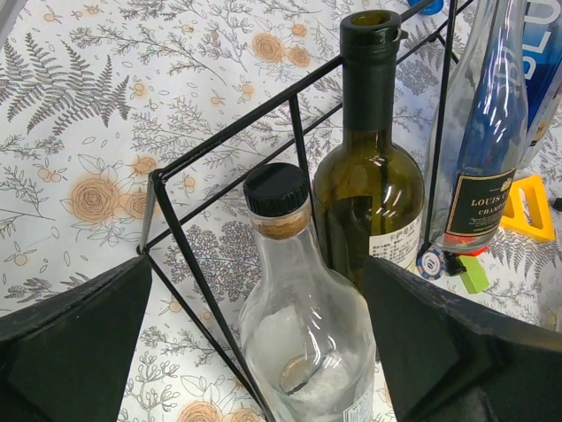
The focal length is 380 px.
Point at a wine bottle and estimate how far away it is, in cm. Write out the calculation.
Pixel: (482, 145)
Edges: (444, 120), (526, 131)
Size in pixels = √((526 - 444)² + (131 - 120)²) = 83 px
Real size ≈ 7.1 cm
Distance = focal length · real size / size in pixels = 380 · 7.1 / 83 = 32.5 cm
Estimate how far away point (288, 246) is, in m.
0.183
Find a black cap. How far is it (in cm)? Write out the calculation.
Pixel: (277, 191)
Edges: (246, 199), (305, 179)
Size in pixels = √((305 - 246)² + (199 - 179)²) = 62 px
Real size ≈ 2.7 cm
Distance = focal length · real size / size in pixels = 380 · 2.7 / 62 = 16.5 cm
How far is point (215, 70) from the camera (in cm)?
41.9
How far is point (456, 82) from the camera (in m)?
0.327
